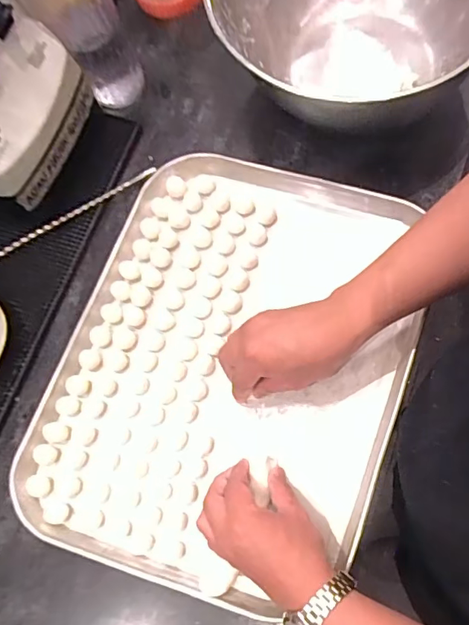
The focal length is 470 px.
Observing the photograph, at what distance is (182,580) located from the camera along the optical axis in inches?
17.18

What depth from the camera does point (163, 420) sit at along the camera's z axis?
0.527 m

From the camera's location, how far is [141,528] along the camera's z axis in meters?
0.485

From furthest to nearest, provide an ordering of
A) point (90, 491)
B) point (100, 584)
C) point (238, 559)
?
point (90, 491) > point (100, 584) > point (238, 559)

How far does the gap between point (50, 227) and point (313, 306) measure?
0.347 meters

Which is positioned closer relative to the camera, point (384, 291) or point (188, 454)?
point (384, 291)

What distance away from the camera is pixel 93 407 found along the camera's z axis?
54.7 cm

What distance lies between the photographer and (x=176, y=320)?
569 mm

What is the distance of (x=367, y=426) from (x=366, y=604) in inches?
7.20

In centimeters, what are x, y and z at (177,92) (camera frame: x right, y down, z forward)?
(-5.6, -26.5, 70.9)

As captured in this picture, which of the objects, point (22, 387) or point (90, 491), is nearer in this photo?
point (90, 491)

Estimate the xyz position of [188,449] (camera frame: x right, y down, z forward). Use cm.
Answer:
(-4.5, 15.2, 50.4)

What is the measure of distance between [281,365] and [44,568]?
1.053 feet

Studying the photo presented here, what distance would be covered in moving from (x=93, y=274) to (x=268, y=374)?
0.905ft

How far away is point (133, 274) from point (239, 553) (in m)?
0.344

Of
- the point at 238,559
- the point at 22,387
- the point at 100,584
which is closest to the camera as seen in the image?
the point at 238,559

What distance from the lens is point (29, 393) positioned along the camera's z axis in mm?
578

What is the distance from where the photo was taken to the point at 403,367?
1.530 ft

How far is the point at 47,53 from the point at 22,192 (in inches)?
5.63

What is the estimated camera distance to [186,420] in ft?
1.694

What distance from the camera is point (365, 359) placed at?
1.593 ft

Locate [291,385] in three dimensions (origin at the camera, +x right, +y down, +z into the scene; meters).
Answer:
(0.058, 0.075, 0.453)
